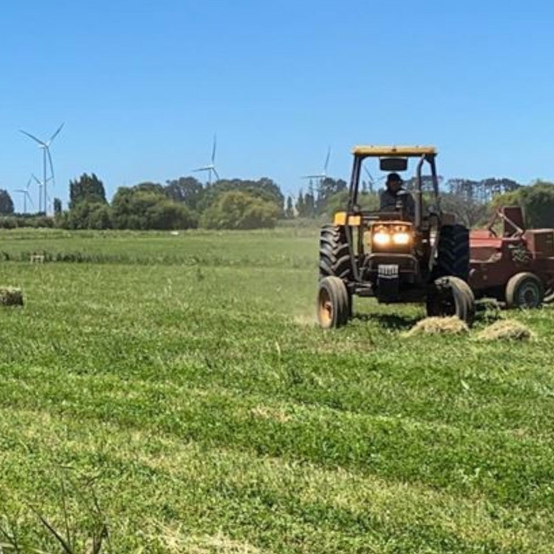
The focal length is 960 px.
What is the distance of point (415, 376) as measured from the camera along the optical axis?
922cm

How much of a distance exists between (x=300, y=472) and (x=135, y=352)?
5.23 m

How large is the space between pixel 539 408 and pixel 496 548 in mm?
3242

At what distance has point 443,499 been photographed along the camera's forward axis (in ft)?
18.4

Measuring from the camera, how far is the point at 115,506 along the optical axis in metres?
5.38

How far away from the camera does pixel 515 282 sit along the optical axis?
15832mm

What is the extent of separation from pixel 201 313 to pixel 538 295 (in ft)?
18.4

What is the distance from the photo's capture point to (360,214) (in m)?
13.3

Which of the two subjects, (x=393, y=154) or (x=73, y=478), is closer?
(x=73, y=478)

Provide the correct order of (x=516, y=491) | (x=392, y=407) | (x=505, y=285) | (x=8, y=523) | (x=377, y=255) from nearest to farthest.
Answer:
(x=8, y=523) → (x=516, y=491) → (x=392, y=407) → (x=377, y=255) → (x=505, y=285)

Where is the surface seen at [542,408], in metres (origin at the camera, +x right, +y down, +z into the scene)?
(2.17, 1.07, 7.85)

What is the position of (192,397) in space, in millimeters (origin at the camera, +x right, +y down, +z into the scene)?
(-729, 1042, 8281)

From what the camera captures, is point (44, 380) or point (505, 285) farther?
point (505, 285)

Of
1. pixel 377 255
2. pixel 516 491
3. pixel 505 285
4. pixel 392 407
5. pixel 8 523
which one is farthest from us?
pixel 505 285

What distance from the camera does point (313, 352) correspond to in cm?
1083

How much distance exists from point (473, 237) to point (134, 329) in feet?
22.3

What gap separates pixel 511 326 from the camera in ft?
39.2

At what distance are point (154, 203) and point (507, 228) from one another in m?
61.0

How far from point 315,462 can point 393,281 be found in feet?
22.1

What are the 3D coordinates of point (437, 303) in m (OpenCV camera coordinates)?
(2.31, 0.38, 13.79)

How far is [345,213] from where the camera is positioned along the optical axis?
528 inches

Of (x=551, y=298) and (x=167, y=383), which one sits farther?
(x=551, y=298)

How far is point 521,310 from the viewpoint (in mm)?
15615
